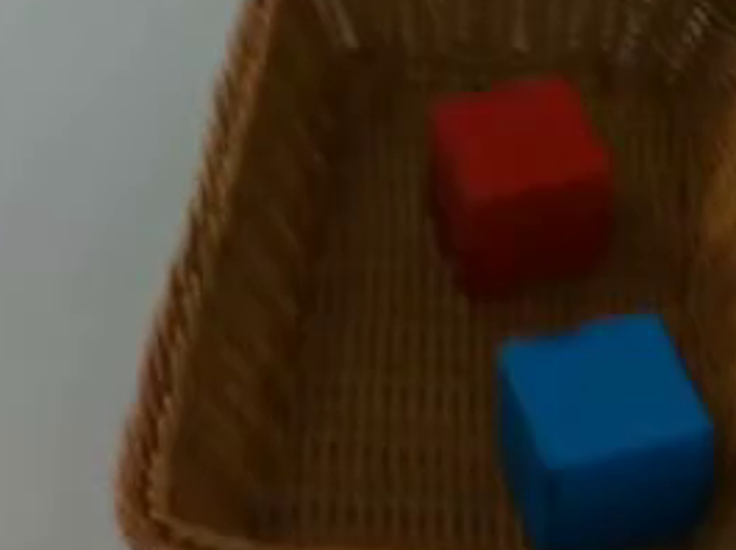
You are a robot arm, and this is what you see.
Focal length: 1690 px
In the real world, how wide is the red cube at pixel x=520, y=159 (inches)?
around 2.4 in
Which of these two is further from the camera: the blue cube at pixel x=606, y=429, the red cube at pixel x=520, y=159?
the red cube
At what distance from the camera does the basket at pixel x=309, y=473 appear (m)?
around 0.522 m
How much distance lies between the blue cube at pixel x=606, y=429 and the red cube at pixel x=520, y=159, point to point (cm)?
around 11.1 cm
